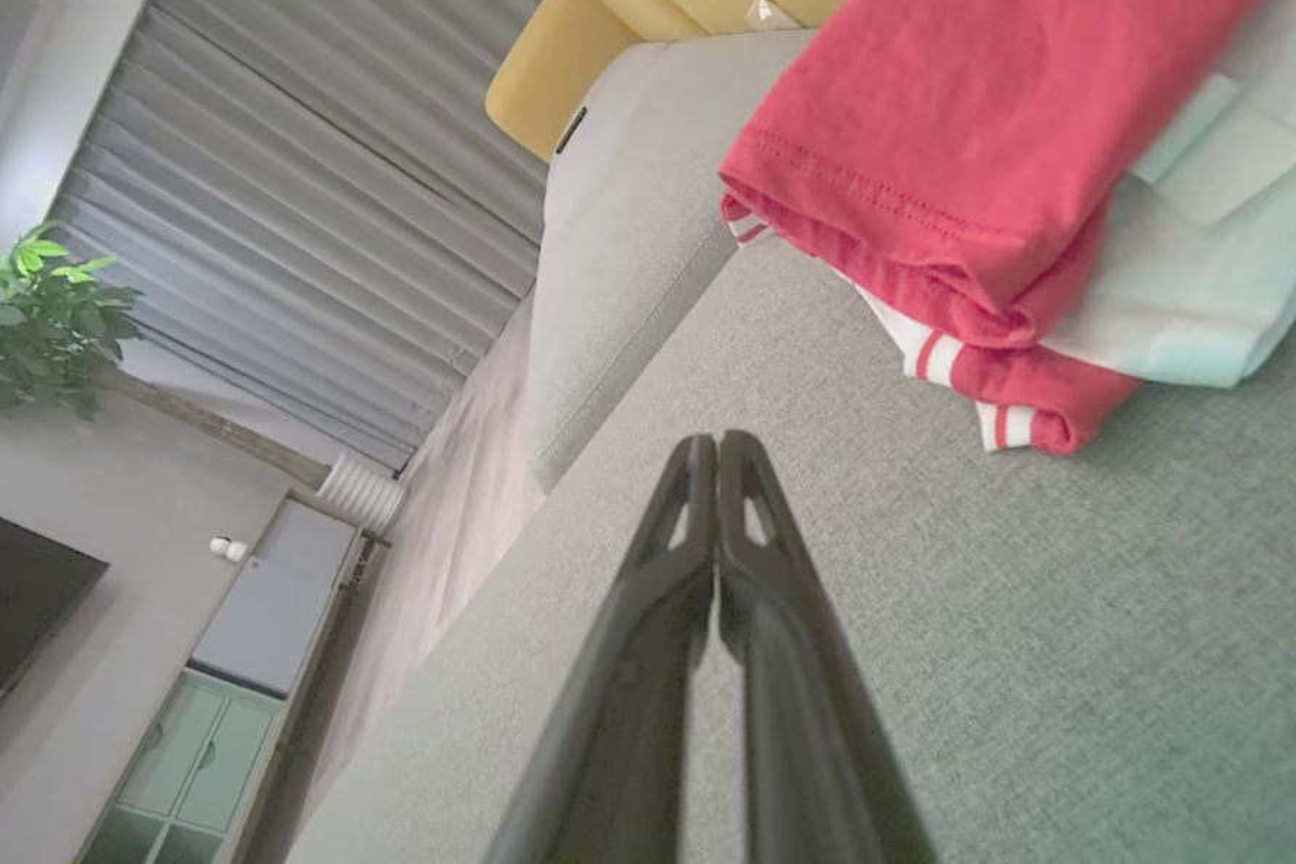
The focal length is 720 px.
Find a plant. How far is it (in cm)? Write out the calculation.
Location: (34, 324)
Edges: (21, 239), (35, 403)
Size in pixels = √((35 − 21)² + (403 − 239)²) = 165 px
Actual size ≈ 70.5 cm
Depth = focal length × actual size ÷ size in pixels = 720 × 70.5 ÷ 165 = 307.6 cm
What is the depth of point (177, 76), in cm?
327.3
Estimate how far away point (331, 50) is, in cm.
333.7
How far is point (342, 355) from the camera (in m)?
3.970
